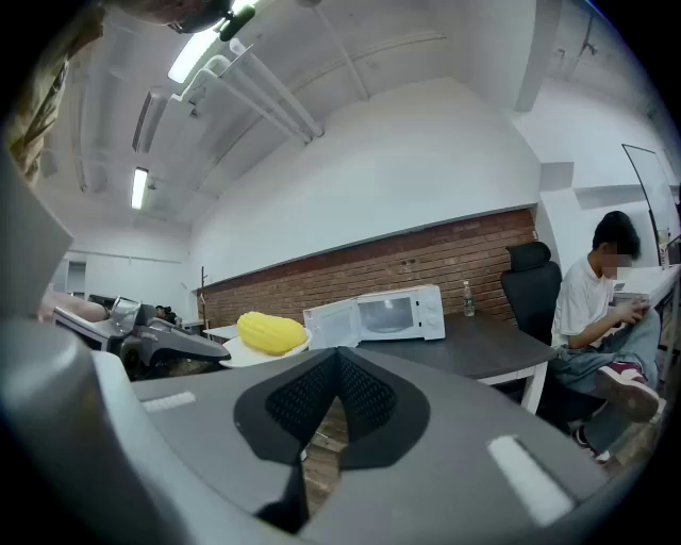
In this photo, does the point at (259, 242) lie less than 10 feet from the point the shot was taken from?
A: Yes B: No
A
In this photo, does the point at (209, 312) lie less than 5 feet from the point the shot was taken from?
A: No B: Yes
A
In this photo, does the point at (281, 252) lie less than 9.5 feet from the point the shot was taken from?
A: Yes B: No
A
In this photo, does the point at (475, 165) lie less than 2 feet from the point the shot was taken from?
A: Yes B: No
B
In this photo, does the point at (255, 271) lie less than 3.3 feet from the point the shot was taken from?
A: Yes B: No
B
